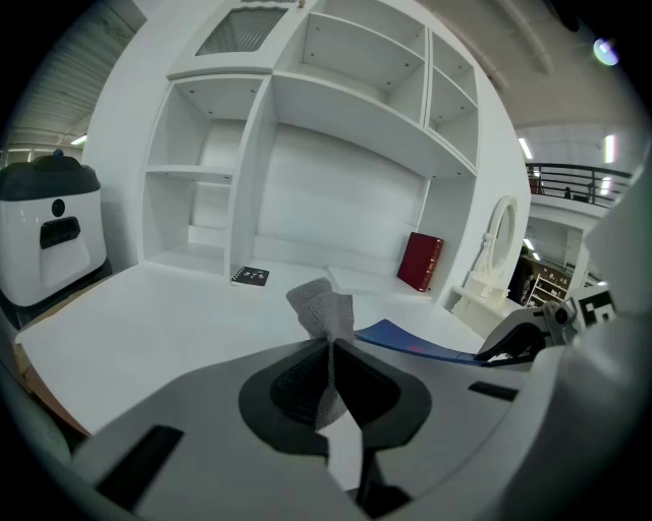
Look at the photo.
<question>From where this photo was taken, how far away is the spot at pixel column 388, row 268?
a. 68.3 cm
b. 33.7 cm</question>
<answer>a</answer>
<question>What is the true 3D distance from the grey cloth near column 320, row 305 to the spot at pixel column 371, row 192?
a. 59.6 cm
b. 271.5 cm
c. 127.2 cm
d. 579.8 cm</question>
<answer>a</answer>
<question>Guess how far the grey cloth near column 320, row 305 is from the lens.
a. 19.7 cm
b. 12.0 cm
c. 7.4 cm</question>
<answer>b</answer>
